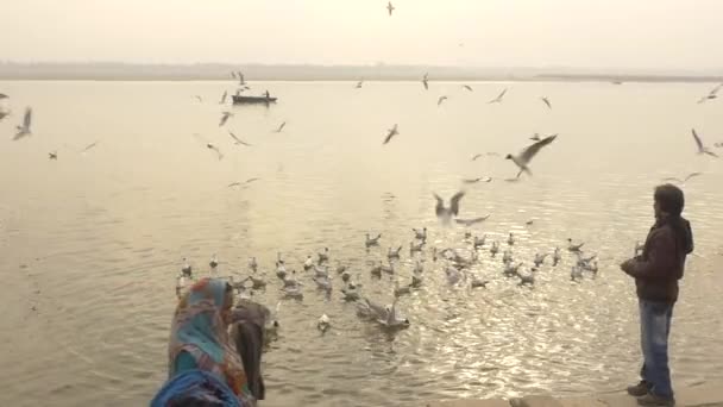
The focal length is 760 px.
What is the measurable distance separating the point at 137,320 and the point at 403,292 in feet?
14.9

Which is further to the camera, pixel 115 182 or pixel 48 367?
pixel 115 182

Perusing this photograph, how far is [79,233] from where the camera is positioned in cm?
1828

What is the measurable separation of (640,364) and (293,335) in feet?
15.9

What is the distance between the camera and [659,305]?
652 centimetres

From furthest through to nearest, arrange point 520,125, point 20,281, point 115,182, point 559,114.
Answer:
point 559,114 → point 520,125 → point 115,182 → point 20,281

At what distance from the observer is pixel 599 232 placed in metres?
18.6

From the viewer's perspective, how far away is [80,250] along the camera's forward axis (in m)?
16.5

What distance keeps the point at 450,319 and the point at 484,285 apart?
208 centimetres

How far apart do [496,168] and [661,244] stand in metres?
25.9

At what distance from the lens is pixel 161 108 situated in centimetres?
7575

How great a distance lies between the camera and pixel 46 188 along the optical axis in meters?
25.4

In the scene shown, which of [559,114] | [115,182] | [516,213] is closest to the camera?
[516,213]

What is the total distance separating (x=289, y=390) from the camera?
9.27 metres

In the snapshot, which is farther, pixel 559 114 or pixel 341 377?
pixel 559 114

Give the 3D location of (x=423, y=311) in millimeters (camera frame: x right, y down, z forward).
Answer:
(1015, 1750, 12359)

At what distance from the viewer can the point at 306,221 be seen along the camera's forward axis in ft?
64.8

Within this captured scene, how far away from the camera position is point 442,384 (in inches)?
370

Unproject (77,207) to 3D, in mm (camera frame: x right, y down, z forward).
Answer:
(-8192, 120, 21953)

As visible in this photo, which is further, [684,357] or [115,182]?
[115,182]

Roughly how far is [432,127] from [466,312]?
45110 mm

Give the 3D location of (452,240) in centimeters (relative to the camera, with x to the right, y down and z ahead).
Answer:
(212, 87, 1767)

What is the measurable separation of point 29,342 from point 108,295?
2165 millimetres
